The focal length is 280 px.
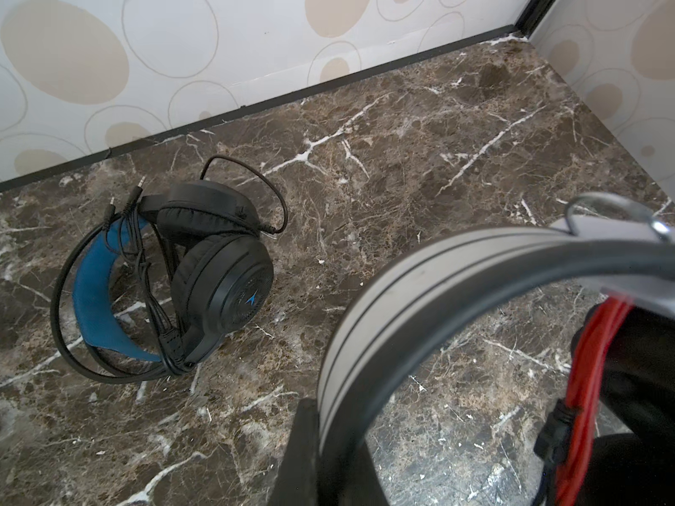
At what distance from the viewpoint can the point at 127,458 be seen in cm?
26.6

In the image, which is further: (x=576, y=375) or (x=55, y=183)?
(x=55, y=183)

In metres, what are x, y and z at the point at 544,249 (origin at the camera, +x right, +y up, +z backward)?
(0.046, 0.001, -0.065)

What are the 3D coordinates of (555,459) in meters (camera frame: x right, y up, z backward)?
(0.096, -0.085, -0.129)

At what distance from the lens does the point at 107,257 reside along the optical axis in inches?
11.48

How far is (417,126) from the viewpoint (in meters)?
0.45

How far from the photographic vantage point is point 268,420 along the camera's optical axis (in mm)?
293

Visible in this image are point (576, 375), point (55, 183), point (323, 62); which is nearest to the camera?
point (576, 375)

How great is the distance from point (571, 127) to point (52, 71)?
2.379ft

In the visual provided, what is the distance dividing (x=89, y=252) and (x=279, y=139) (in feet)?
0.87

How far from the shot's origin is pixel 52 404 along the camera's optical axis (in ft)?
0.89

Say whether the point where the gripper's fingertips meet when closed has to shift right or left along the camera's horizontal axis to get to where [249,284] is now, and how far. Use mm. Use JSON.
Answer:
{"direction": "left", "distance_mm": 78}

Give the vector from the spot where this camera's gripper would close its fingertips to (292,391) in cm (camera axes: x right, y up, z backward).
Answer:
(-4.4, -9.0, -21.1)

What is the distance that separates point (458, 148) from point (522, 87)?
189 mm

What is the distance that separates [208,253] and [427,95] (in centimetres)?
42.2

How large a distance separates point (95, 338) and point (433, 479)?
36.0cm

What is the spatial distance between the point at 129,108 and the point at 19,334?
0.923 ft

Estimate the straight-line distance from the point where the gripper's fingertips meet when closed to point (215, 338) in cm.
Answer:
21.4

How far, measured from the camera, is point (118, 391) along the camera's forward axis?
28.3 cm

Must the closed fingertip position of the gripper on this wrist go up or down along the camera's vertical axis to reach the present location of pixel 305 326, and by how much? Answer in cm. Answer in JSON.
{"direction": "down", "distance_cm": 2.9}

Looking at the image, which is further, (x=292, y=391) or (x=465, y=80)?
(x=465, y=80)

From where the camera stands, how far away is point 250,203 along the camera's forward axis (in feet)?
0.97

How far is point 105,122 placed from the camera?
0.36 metres

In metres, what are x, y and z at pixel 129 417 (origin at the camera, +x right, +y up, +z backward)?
(-0.211, -0.156, -0.278)

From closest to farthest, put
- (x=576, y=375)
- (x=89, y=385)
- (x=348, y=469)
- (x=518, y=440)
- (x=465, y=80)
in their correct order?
(x=348, y=469)
(x=576, y=375)
(x=89, y=385)
(x=518, y=440)
(x=465, y=80)

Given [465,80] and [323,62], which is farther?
[465,80]

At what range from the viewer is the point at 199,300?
0.24 m
